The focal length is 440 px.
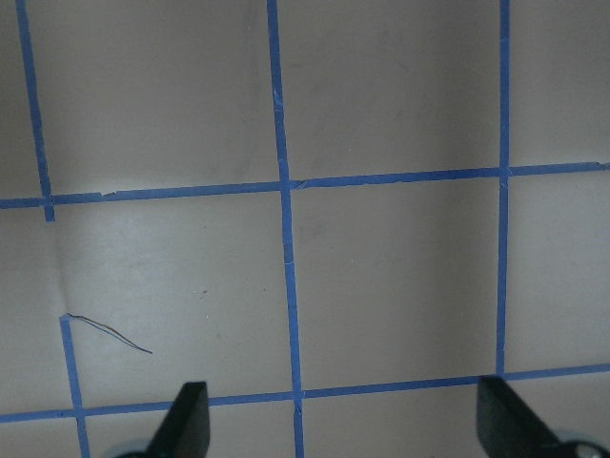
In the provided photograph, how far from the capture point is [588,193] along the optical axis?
0.49 m

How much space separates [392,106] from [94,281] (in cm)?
36.6

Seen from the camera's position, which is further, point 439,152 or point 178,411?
point 439,152

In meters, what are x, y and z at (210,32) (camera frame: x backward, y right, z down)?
(-0.440, -0.096, -0.195)

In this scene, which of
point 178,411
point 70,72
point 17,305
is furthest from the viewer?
point 17,305

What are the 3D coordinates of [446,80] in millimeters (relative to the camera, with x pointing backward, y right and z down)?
(-461, 145, -154)

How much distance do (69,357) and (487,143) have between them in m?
0.51

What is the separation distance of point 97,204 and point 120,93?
116mm

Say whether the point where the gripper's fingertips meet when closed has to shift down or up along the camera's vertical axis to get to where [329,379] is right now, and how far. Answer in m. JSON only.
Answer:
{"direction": "down", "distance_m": 0.115}

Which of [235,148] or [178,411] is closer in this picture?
[178,411]

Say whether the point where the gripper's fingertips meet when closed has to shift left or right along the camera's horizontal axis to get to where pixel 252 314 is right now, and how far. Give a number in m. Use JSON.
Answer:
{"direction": "left", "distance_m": 0.073}

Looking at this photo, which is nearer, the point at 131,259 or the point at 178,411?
the point at 178,411

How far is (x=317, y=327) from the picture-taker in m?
0.50

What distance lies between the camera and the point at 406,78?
0.46 meters

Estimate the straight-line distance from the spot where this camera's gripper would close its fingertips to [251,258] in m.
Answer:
0.33

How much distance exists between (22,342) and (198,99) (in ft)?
1.07

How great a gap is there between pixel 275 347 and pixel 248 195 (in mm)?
174

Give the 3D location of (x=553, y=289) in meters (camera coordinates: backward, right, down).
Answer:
(-0.507, 0.282, 0.069)

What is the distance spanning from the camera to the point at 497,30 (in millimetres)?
456

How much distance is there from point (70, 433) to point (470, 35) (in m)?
0.62

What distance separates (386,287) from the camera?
19.50 inches

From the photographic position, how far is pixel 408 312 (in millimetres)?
501

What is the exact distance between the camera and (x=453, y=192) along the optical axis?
481mm

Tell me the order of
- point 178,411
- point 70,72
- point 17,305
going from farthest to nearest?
point 17,305 > point 70,72 > point 178,411

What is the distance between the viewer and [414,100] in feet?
1.52

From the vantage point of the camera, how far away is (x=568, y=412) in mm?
535

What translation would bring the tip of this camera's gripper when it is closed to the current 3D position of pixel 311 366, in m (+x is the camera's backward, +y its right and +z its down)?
(-0.346, -0.007, 0.099)
